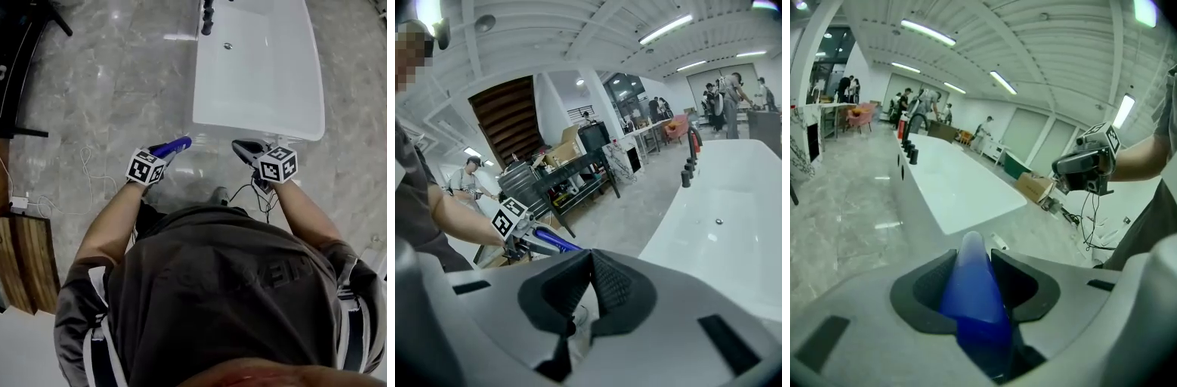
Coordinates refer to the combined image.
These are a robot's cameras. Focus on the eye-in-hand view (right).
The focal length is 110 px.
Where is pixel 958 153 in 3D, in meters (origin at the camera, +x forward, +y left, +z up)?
(1.329, 0.303, 0.498)

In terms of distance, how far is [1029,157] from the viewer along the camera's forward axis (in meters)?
4.161

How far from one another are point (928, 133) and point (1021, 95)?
372.9cm

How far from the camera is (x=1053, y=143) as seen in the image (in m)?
3.605

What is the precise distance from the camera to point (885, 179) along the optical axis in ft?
3.650

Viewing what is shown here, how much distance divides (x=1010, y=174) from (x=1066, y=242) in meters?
2.818

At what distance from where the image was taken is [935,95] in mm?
2203

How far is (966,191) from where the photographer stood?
1.247 meters

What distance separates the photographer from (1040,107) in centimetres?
351.1

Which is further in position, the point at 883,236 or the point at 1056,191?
the point at 1056,191

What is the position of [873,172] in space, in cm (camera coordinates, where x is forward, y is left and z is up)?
(109.2, 142.4, 27.9)

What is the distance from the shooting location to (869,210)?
72.2 cm

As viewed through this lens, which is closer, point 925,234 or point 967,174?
point 925,234

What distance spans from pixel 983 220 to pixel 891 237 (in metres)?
0.755

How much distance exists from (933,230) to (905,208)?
17.25 inches

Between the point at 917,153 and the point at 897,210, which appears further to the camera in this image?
the point at 897,210

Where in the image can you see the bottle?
(973, 291)

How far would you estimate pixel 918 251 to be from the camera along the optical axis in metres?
0.548
